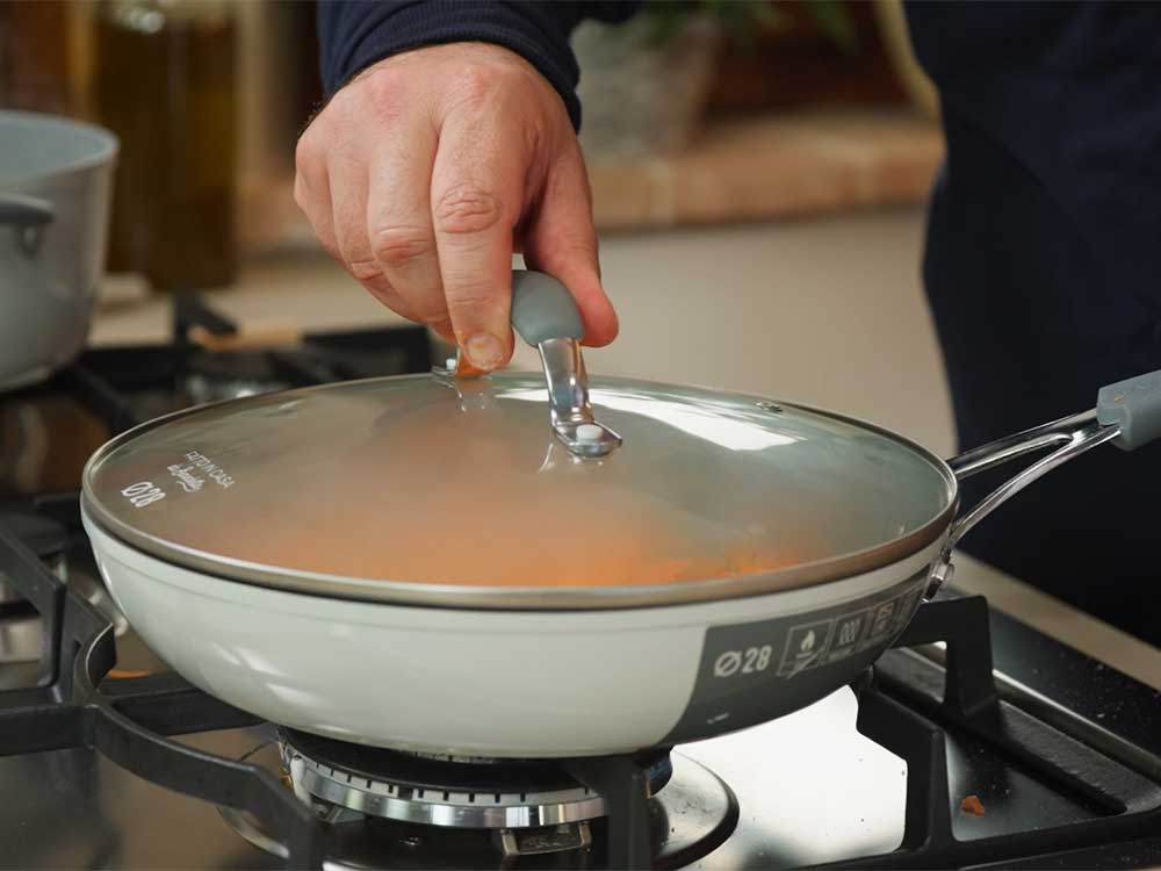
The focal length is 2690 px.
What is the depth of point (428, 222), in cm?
101.0
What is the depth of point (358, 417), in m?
0.949
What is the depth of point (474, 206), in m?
0.991
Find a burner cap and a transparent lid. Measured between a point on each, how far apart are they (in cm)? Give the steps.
Burner cap: pixel (447, 785), depth ~ 87.6 cm
Transparent lid: pixel (516, 491), depth ~ 86.9 cm
Difference in the image plane ~ 9.8 cm
Depth difference = 87.6 - 86.9 = 0.7 cm
Total distance = sqrt(difference in the image plane**2 + depth difference**2) = sqrt(9.8**2 + 0.7**2) = 9.8 cm
